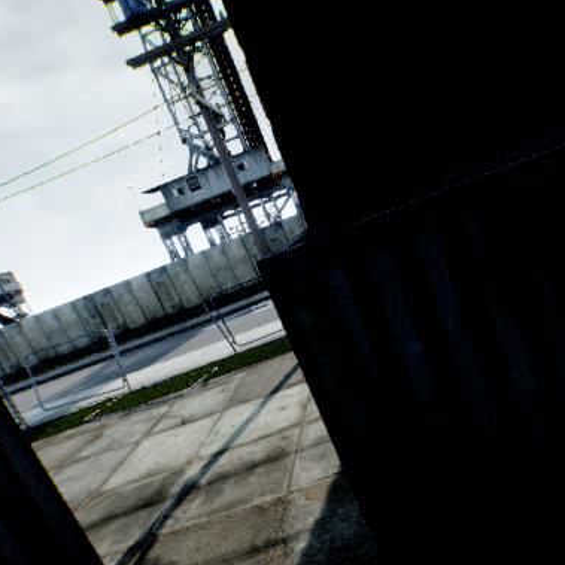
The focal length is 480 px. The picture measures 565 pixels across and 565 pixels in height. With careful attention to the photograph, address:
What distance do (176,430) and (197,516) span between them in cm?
407

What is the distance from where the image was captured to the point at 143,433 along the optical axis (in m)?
11.0

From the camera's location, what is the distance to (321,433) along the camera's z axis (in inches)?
286

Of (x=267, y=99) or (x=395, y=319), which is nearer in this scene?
(x=395, y=319)

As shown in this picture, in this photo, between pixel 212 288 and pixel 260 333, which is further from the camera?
pixel 212 288

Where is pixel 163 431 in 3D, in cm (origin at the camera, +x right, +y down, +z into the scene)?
(-253, 329, 1058)

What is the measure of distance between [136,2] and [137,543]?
981 cm

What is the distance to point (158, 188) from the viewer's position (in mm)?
33125

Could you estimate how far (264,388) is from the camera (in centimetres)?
1063

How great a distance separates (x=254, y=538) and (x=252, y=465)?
72.4 inches

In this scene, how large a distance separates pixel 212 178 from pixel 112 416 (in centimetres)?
2073

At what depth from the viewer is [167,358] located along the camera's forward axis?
20507 millimetres

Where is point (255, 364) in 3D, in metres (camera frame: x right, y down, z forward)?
(-0.66, 2.28, 12.98)

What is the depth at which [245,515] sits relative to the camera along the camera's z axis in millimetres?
5901

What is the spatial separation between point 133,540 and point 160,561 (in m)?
0.95

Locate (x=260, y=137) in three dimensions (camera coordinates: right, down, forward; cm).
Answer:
(-139, -1070, 3810)

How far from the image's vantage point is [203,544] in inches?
223

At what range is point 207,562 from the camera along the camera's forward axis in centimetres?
527

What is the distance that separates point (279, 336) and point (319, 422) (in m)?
7.62

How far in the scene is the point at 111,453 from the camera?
34.6 feet

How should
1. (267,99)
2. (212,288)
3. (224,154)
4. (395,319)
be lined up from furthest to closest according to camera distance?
(212,288) → (224,154) → (267,99) → (395,319)

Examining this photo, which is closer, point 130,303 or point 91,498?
point 91,498

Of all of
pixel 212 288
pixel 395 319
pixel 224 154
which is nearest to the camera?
pixel 395 319
